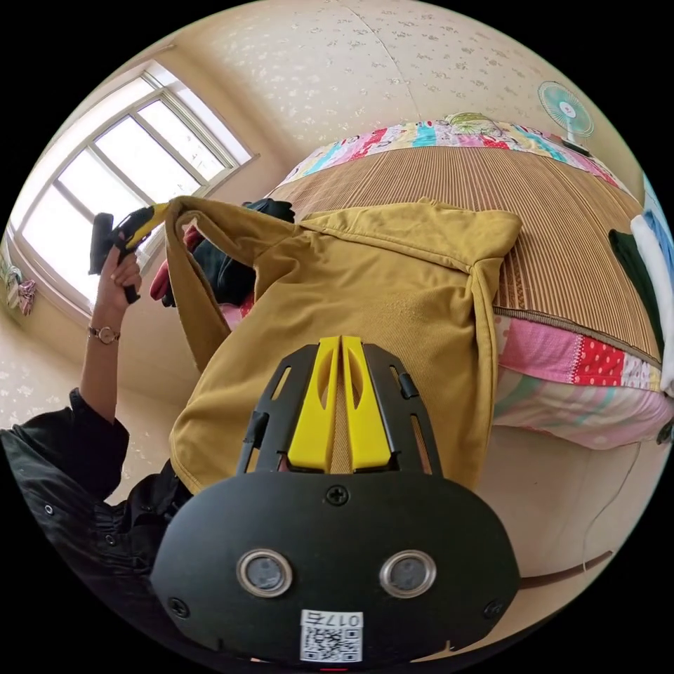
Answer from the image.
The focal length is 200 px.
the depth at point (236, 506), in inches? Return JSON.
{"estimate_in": 1.5}
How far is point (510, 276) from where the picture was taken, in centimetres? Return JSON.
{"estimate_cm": 19.2}
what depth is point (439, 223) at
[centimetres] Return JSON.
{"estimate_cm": 26.3}
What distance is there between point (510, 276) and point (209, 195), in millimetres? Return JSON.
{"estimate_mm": 1695}
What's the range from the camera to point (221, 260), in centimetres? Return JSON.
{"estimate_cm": 38.7}
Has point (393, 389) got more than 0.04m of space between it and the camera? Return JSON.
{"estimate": true}
